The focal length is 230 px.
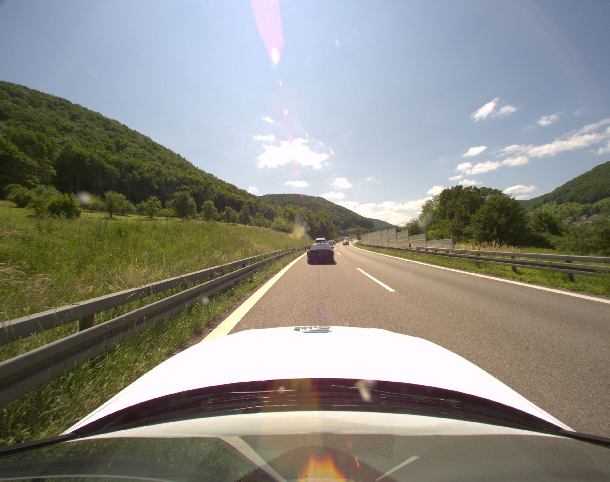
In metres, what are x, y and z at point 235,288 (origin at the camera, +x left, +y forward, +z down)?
(2.20, 6.84, 1.45)

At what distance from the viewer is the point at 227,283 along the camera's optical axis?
6143mm

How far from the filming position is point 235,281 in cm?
764

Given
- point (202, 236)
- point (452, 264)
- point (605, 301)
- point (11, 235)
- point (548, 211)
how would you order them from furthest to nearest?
point (548, 211) > point (202, 236) > point (452, 264) > point (11, 235) > point (605, 301)

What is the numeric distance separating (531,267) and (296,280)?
8.54 m

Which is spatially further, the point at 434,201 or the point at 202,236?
the point at 434,201

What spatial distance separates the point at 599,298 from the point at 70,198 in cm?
7493

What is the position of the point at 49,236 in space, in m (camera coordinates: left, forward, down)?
(7.70, 6.77, -0.09)

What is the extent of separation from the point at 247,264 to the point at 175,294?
5218 millimetres

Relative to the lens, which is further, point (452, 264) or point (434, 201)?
point (434, 201)

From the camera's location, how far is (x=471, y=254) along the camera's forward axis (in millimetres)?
11991

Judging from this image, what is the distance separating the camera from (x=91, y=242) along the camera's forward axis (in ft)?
26.2

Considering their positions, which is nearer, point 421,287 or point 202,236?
point 421,287

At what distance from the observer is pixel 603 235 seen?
2981 cm

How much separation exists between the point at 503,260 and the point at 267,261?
1026 cm

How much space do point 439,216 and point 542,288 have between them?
66512mm

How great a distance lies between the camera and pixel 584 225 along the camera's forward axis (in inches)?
1318

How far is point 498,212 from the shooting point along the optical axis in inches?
1622

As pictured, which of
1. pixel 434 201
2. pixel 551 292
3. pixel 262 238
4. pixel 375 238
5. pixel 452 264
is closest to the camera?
pixel 551 292

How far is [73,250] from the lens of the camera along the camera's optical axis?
7628mm

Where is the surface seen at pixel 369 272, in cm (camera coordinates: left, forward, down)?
(-289, 1096, 154)

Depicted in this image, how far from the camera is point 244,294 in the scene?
21.6ft

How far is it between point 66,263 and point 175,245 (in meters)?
4.26
